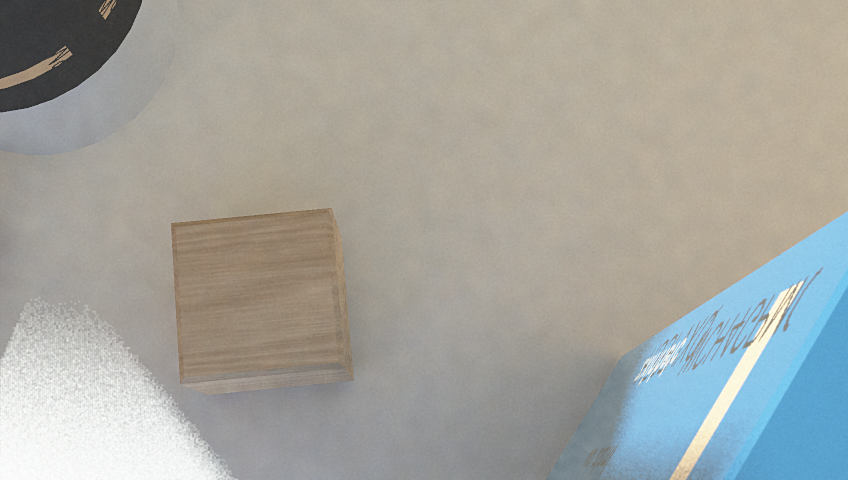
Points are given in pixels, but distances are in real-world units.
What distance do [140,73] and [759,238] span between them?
0.573ft

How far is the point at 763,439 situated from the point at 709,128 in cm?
22.4

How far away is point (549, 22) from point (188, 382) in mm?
145

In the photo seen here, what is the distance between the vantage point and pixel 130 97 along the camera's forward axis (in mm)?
330

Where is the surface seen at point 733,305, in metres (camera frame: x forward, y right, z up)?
(0.194, 0.050, -0.010)

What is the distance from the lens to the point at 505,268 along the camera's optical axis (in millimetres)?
333

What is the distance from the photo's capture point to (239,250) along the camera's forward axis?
0.29 metres

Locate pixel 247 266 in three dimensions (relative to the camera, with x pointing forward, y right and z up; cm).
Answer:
(29.4, -4.3, -0.6)

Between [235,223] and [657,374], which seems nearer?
[657,374]

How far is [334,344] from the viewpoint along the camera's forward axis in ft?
0.95

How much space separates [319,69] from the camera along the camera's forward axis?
345mm

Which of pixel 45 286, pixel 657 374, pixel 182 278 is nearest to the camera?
pixel 657 374

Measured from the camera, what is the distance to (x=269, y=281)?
293 millimetres

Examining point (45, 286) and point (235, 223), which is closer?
point (235, 223)

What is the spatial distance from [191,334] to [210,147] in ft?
0.23

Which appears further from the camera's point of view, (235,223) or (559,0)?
(559,0)

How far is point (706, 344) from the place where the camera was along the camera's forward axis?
0.20 meters

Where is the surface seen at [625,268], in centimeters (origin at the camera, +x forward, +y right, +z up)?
(33.3, 5.5, -0.8)

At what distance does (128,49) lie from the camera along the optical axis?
0.31 meters

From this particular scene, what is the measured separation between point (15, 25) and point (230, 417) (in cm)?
12.0

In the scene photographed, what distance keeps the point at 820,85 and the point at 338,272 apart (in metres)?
0.15

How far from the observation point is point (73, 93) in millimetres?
305

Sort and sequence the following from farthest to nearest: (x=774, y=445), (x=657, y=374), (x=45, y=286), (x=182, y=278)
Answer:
1. (x=45, y=286)
2. (x=182, y=278)
3. (x=657, y=374)
4. (x=774, y=445)
